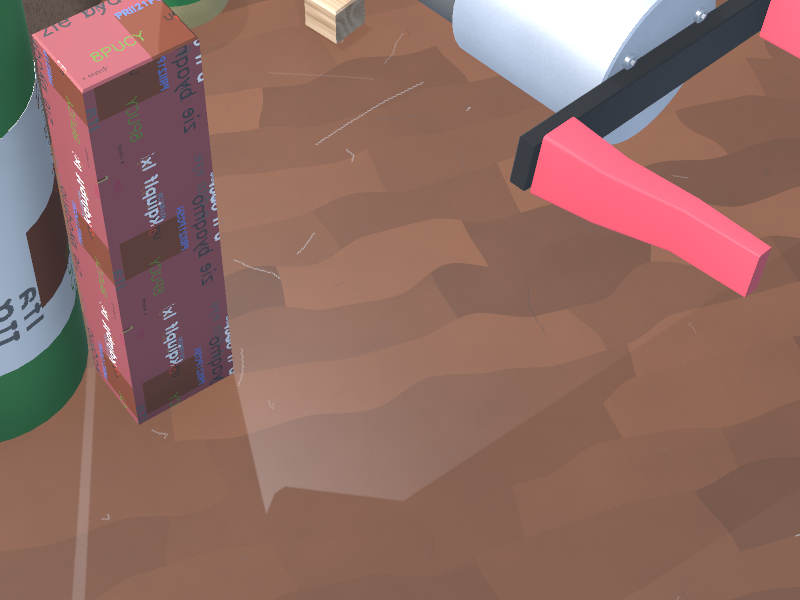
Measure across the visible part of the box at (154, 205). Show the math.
Physical size ≈ 5.6 cm
Opposite edges: (68, 223), (214, 194)
Size in the image = sqrt((214 - 68)^2 + (223 - 194)^2) = 149 px
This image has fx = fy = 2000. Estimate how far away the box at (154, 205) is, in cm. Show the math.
Distance = focal length * physical size / size in the image = 2000 * 5.6 / 149 = 75.2 cm
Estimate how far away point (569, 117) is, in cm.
54.6
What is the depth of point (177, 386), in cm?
79.0
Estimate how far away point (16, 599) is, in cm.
74.2
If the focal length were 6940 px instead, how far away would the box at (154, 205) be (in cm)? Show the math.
Distance = focal length * physical size / size in the image = 6940 * 5.6 / 149 = 260.8 cm
